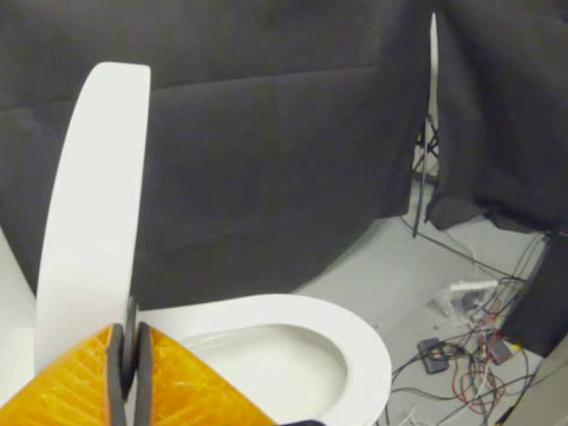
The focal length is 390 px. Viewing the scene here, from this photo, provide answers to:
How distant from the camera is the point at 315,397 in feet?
1.555

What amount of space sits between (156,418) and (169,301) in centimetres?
84.4

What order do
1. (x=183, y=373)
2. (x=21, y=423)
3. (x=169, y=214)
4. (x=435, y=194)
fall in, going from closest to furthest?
(x=21, y=423)
(x=183, y=373)
(x=169, y=214)
(x=435, y=194)

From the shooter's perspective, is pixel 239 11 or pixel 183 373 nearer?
pixel 183 373

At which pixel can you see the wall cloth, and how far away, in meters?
[268,85], 0.770 meters

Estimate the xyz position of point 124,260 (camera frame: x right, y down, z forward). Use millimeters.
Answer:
(-54, 19, 124)

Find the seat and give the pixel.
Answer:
(317, 326)

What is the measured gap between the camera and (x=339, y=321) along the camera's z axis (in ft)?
1.665

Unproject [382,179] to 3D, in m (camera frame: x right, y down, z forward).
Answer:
(0.317, -0.110, 1.202)

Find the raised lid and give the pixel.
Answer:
[95,203]

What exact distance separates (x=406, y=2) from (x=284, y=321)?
1.053 meters

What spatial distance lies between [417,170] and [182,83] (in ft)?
4.360

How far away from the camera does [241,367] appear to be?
1.753 feet

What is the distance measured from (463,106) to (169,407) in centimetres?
160.4

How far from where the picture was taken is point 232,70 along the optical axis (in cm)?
70.4

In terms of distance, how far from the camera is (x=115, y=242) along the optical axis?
0.123 m

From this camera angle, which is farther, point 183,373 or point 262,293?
point 262,293

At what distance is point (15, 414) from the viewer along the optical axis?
6.8cm

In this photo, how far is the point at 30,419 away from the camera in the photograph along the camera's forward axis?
68 millimetres

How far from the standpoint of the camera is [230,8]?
651mm

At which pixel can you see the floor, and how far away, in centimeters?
(387,275), 125.7 centimeters
